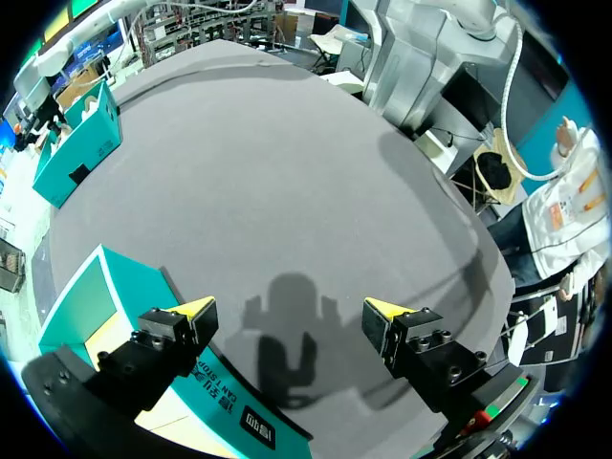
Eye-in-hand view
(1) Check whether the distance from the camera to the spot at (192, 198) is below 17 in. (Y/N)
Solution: Y
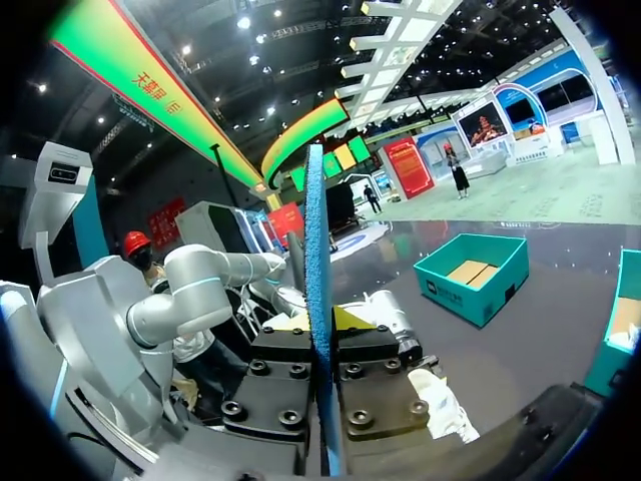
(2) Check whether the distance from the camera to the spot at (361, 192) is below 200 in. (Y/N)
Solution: N
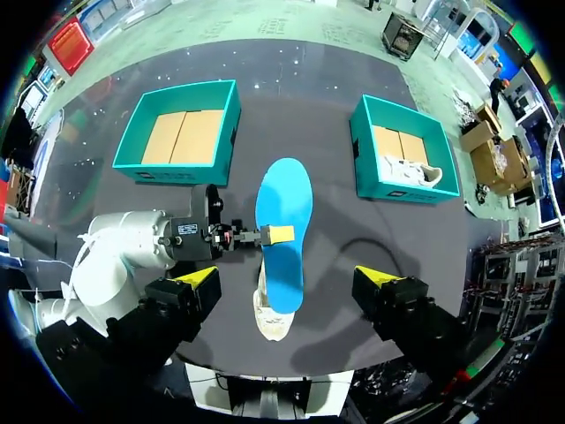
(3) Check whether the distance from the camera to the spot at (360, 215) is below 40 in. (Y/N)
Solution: Y
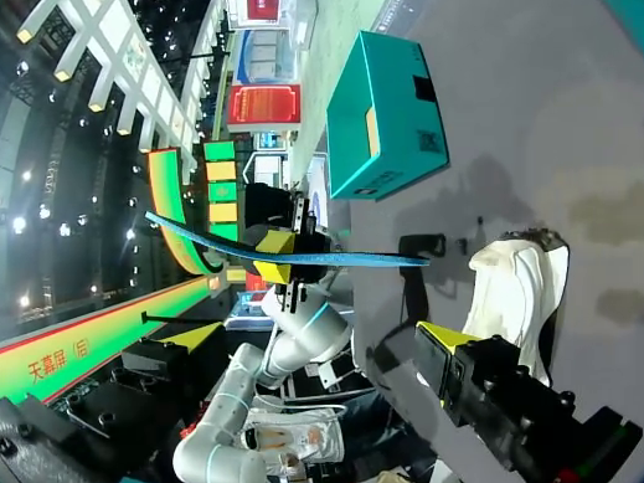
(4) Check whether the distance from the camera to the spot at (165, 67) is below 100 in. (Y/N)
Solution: N
